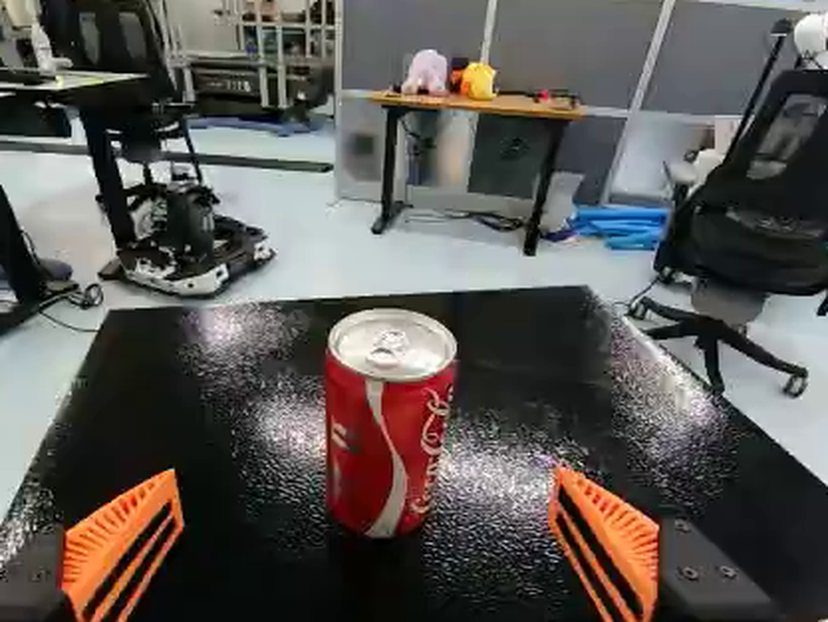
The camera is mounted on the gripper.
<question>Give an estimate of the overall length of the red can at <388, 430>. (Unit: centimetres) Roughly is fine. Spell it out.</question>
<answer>twelve centimetres</answer>
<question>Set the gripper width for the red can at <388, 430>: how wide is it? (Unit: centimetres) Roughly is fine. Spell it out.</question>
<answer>five centimetres</answer>
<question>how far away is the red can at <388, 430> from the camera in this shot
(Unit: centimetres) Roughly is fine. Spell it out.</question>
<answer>twenty centimetres</answer>
